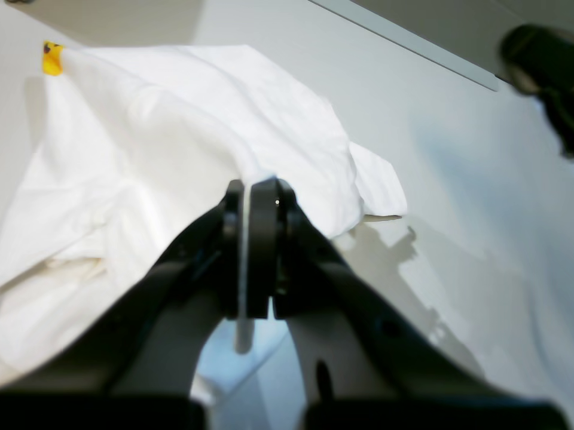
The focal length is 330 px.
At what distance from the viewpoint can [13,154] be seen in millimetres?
221

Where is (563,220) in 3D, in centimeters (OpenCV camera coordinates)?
(41.0, 0.8, 51.4)

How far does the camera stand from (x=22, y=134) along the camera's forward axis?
230 millimetres

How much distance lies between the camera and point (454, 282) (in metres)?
0.358

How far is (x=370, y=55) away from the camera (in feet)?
1.620

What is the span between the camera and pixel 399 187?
38.3cm

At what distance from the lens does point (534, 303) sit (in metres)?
0.398

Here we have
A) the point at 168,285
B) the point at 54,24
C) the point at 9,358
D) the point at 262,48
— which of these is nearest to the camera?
the point at 168,285

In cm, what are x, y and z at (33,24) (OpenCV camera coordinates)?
(-22.9, -17.3, 27.5)

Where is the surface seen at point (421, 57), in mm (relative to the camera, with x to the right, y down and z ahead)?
(222, -262, 560)

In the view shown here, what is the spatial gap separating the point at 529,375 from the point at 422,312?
0.136 metres

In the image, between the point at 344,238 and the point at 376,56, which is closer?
the point at 344,238

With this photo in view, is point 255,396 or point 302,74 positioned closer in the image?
point 255,396

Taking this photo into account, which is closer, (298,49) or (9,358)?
(9,358)

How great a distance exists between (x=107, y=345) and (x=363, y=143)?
0.381 meters

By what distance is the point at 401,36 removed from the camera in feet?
1.837

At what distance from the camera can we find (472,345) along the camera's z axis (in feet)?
1.078

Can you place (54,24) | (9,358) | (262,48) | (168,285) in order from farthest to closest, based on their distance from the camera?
1. (262,48)
2. (54,24)
3. (9,358)
4. (168,285)

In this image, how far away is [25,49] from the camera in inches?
10.28

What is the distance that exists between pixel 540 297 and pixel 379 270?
0.235 metres

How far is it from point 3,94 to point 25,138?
45mm

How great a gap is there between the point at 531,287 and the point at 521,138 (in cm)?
29.1

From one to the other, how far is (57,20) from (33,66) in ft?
0.213
